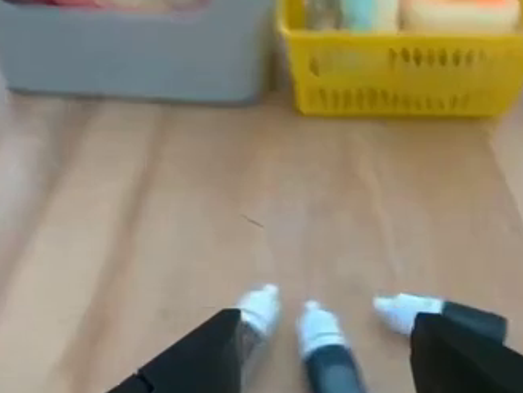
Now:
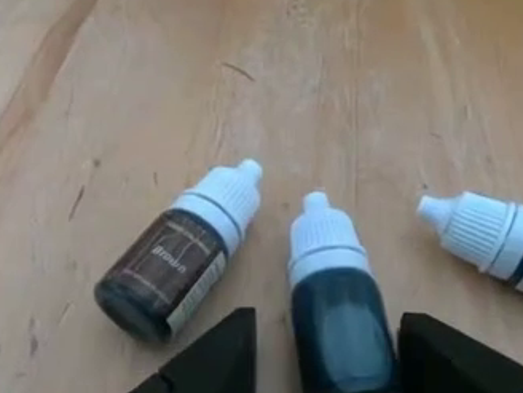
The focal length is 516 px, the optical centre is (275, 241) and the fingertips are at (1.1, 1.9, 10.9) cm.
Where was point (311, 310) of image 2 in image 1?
[316, 370]
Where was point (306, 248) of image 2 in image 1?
[308, 335]
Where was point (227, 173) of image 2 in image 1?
[257, 294]
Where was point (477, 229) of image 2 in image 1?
[407, 315]
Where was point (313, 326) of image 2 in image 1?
[318, 379]
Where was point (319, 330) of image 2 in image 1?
[322, 381]
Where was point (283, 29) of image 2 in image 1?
[278, 188]
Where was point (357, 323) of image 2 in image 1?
[343, 376]
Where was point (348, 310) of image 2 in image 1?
[337, 369]
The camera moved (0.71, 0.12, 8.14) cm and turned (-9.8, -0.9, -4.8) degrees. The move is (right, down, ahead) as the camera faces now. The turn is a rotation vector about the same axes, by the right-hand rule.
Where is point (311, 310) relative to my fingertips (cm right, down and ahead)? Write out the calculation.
Match in image 1: (316, 370)
Lens distortion: small
With the camera's turn undone = (316, 370) rotated by (9.8, 0.9, 4.8) degrees = (316, 283)
Shift in y = 283 - 310 = -27 px
Pixels from centre = 283 - 241 = 42 px
Depth = (focal length · move down - pixels from centre · move ahead) / shift = (516 · 0.12 - 42 · 8.14) / (-27) = (61.92 - 341.88) / (-27) = -279.96 / (-27) = 10.4 cm
Right of the camera = (x - centre x) · depth / focal length = (311 - 275) · 10.4 / 516 = 0.7 cm
Down from the camera = (y - centre y) · depth / focal length = (310 - 241) · 10.4 / 516 = 1.4 cm
Offset = (right, down, depth) - fingertips = (0.7, 1.4, 10.4) - (1.1, 1.9, 10.9) = (-0.4, -0.5, -0.5) cm
Would closing now pinch that exact spot? yes
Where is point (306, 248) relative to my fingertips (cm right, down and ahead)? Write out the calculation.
Match in image 1: (308, 335)
Lens distortion: small
With the camera's turn undone = (308, 335) rotated by (9.8, 0.9, 4.8) degrees = (311, 249)
Shift in x = 311 - 306 = 5 px, too small to triangulate
Depth by eye ≈ 10.9 cm
Right of the camera = (x - centre x) · depth / focal length = (306 - 275) · 10.9 / 516 = 0.7 cm
Down from the camera = (y - centre y) · depth / focal length = (248 - 241) · 10.9 / 516 = 0.1 cm
Offset = (right, down, depth) - fingertips = (0.7, 0.1, 10.9) - (1.1, 1.9, 10.9) = (-0.4, -1.8, 0.0) cm
Would closing now pinch that exact spot? maybe
